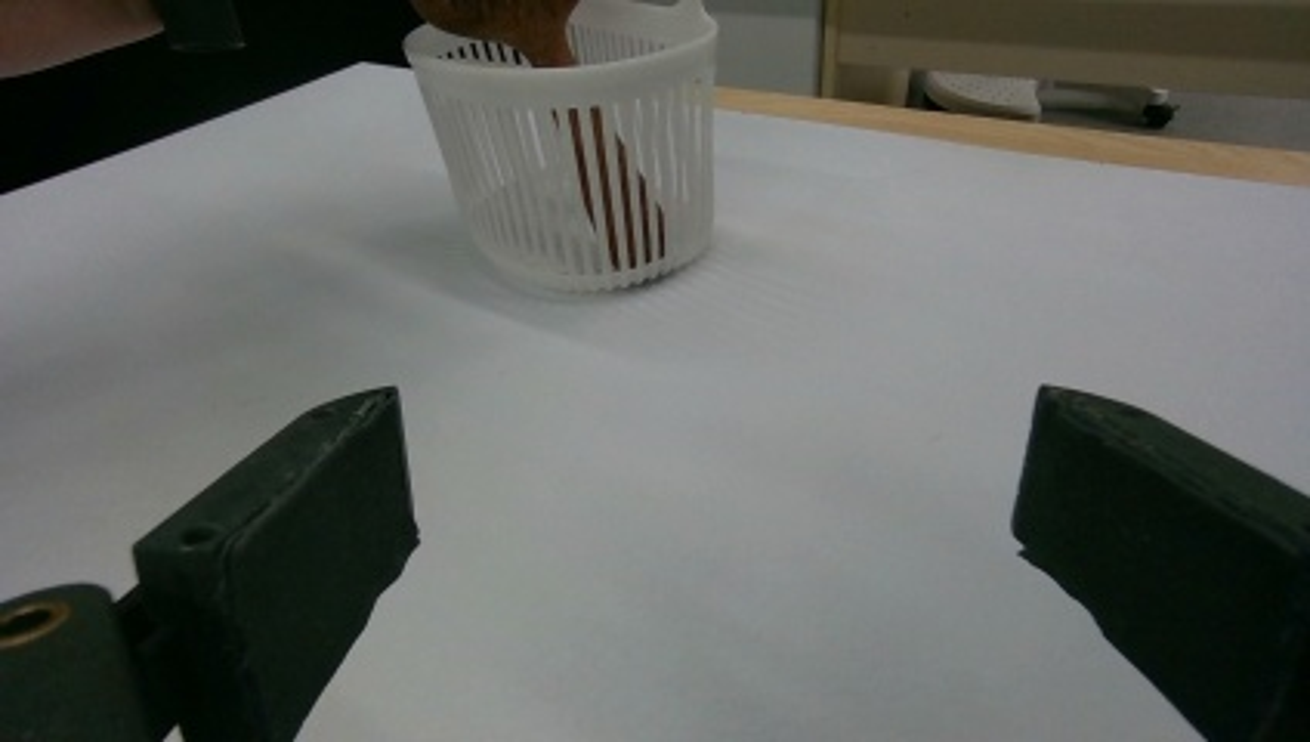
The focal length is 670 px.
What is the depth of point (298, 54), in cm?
78.5
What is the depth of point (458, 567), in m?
0.189
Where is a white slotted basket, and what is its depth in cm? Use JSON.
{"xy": [570, 159], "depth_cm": 24.6}
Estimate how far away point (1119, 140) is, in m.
0.386
